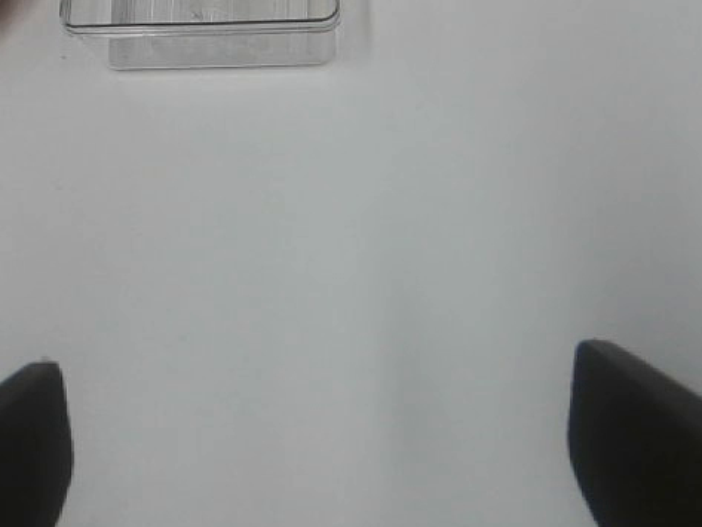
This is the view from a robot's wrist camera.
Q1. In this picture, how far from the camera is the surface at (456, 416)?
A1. It's about 345mm away.

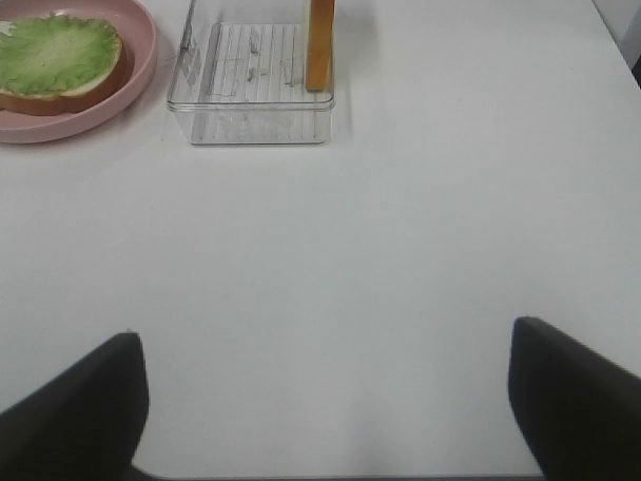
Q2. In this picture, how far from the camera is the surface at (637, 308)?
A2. It's about 361mm away.

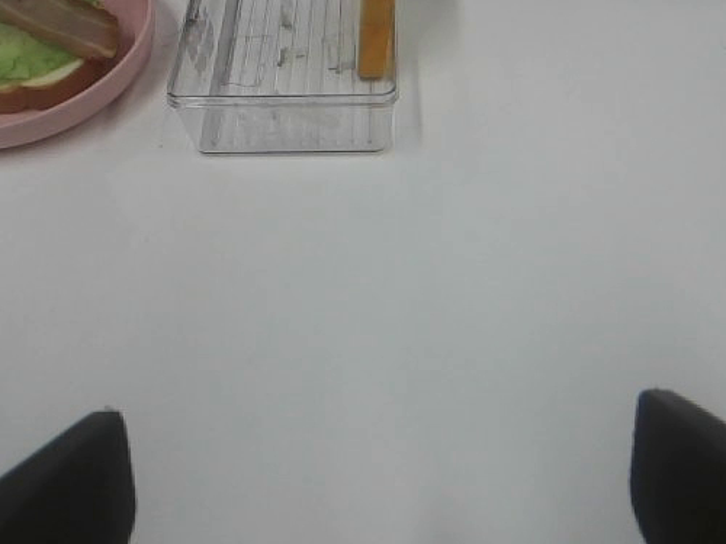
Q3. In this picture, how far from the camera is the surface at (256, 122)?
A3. It's about 428mm away.

